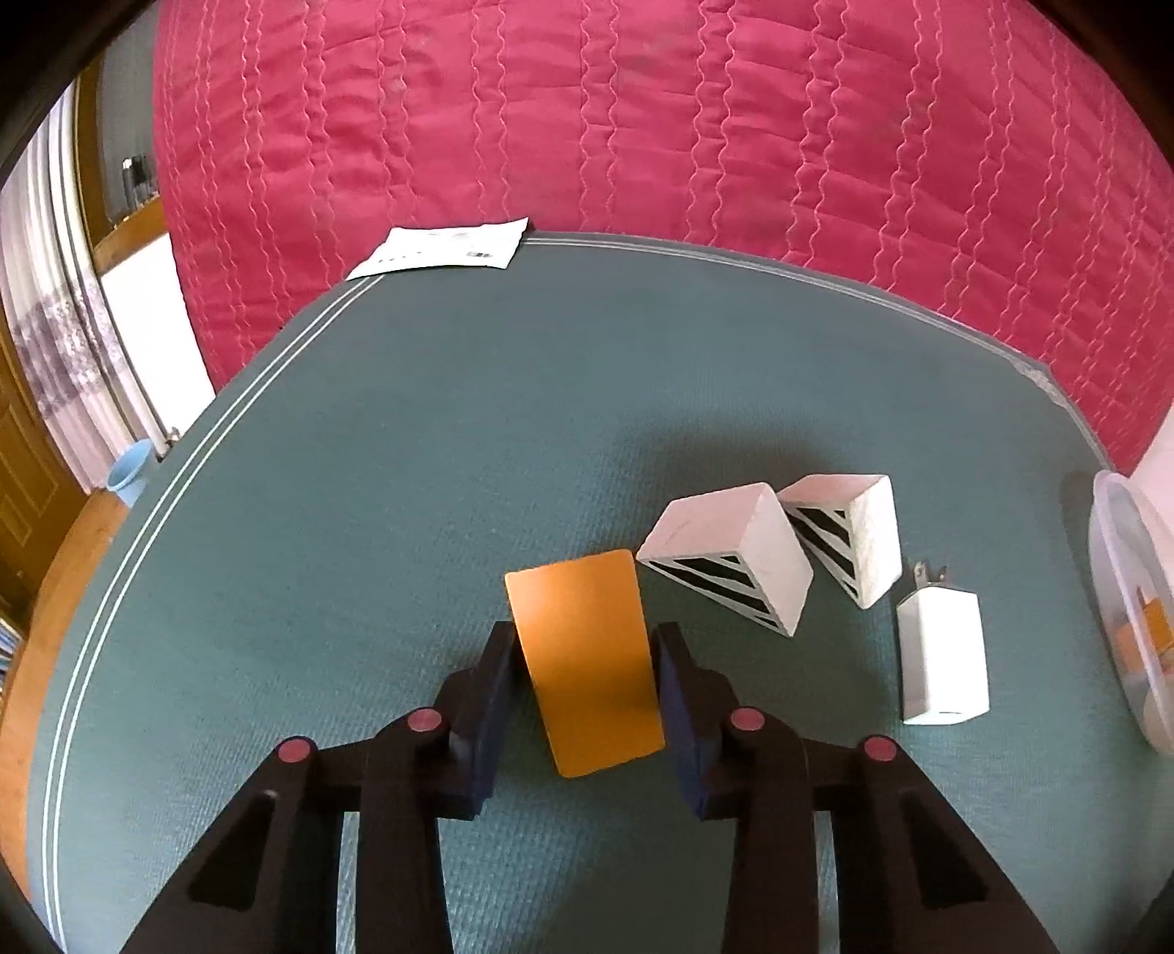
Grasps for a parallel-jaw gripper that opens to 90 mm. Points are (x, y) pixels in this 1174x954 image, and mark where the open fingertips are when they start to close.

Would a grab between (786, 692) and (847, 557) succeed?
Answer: No

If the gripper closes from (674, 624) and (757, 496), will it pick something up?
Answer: Yes

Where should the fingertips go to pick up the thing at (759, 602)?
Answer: [[699, 632], [711, 478]]

